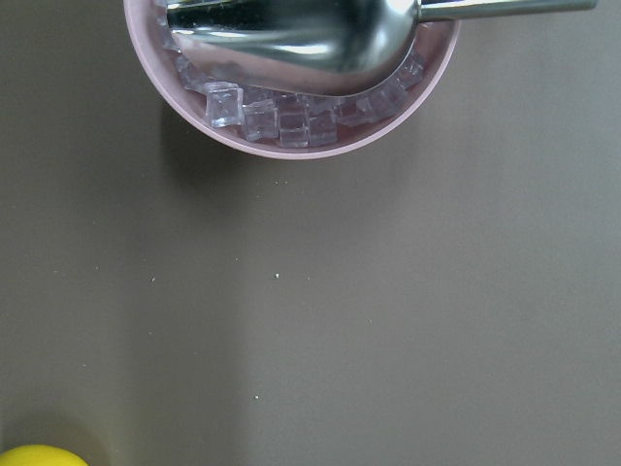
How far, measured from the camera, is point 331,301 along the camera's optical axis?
0.366 m

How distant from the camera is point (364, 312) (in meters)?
0.367

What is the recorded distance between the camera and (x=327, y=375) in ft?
1.204

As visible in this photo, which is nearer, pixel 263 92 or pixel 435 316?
pixel 263 92

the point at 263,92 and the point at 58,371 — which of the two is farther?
the point at 58,371

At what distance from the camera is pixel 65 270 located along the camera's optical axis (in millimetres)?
358

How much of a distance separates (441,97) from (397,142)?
0.052 m

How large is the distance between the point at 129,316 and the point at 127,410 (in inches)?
2.97

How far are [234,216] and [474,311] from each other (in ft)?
0.696

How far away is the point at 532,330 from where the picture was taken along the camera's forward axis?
371 millimetres

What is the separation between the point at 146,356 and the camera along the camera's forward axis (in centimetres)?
36.2

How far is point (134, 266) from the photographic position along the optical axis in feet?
1.183

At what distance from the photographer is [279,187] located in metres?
0.364

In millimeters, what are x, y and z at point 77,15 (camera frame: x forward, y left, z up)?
(356, 187, 173)

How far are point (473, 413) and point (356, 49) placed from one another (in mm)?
298

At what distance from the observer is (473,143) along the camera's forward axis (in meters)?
0.368

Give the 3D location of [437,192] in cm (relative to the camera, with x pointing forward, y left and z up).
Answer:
(36.8, -10.3, 3.2)

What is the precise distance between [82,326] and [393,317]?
0.251 m

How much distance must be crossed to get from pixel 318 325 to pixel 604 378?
0.243 meters

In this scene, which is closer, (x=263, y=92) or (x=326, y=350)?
(x=263, y=92)

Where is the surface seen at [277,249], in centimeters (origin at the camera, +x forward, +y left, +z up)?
(36.5, 2.8, -1.4)
